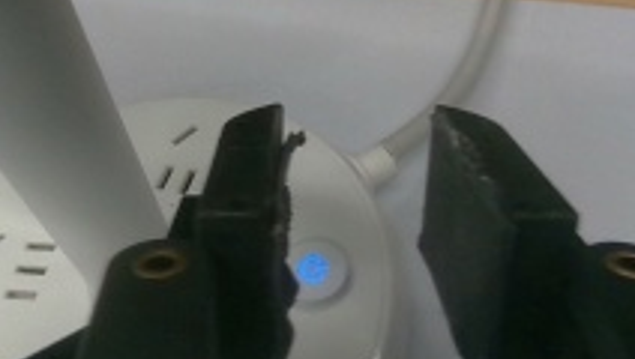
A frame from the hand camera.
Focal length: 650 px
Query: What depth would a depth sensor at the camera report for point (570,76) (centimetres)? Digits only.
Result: 22.1
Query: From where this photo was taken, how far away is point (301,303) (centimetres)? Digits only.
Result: 14.5
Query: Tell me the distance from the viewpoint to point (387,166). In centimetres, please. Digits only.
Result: 17.8
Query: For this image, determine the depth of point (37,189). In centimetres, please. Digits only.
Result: 10.9
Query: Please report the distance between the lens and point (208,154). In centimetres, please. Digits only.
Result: 17.1
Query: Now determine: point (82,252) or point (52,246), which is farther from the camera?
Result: point (52,246)
